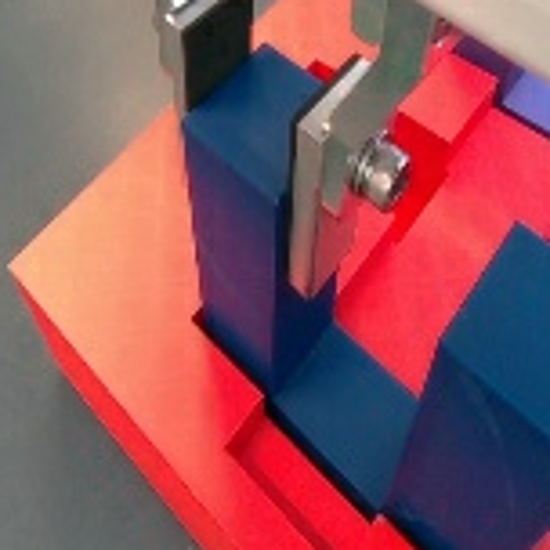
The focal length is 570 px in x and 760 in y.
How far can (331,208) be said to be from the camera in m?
0.121

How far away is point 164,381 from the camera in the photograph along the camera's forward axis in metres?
0.168

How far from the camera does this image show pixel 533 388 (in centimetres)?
10.4

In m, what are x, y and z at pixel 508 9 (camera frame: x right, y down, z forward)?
(0.028, -0.024, 0.071)

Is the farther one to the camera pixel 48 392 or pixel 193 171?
pixel 48 392

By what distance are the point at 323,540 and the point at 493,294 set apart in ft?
0.237

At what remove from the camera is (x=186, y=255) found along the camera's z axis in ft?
0.624

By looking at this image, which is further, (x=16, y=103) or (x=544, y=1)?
(x=16, y=103)

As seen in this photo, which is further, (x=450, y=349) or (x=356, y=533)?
(x=356, y=533)

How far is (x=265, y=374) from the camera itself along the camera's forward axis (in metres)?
0.170

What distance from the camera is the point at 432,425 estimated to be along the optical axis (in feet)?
0.401

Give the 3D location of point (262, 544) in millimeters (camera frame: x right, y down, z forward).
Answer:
(-3, 53, 144)

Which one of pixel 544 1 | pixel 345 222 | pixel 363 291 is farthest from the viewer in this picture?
pixel 363 291

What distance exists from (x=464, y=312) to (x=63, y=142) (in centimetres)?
24.5

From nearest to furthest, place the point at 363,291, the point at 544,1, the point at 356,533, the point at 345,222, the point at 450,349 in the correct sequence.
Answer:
the point at 544,1 < the point at 450,349 < the point at 345,222 < the point at 356,533 < the point at 363,291

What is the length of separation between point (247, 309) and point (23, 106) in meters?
0.219

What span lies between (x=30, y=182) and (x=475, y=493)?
0.802ft

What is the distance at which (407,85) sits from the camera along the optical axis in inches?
4.29

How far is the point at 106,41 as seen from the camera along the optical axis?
0.335 m

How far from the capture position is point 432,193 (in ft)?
0.749

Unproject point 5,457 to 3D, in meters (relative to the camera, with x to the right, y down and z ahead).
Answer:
(-0.108, 0.055, 0.214)

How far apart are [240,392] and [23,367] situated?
0.389 ft
